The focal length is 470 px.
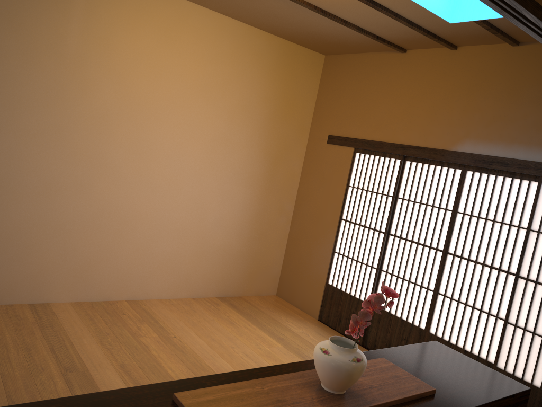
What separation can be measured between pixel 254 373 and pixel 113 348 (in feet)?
7.97

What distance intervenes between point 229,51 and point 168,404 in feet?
13.7

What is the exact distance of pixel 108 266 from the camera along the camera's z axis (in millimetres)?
4621

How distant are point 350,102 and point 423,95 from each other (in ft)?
3.14

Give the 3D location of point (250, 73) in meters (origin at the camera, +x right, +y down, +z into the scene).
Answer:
(-0.23, -1.28, 5.18)

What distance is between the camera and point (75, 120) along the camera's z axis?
4.20 m

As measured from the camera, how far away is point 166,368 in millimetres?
3583

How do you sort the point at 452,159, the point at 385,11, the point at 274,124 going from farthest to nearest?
the point at 274,124 → the point at 452,159 → the point at 385,11

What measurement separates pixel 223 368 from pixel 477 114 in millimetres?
3049

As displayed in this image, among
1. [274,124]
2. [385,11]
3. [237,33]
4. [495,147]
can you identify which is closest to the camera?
[385,11]

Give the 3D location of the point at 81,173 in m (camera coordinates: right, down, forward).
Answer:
(-1.74, -0.15, 4.31)

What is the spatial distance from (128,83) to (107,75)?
0.67 ft

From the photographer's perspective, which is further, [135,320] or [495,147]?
[135,320]

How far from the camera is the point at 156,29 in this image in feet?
14.7

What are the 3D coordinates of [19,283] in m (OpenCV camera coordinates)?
(-2.23, 0.83, 4.17)

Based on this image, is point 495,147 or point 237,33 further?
point 237,33

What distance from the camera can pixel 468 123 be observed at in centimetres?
417

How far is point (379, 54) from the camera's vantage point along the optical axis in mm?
5082

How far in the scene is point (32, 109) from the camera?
3.98 meters

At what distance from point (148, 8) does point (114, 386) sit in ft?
10.7

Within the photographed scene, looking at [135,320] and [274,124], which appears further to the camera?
[274,124]

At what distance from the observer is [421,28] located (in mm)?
3995

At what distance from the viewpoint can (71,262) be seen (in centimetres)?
440
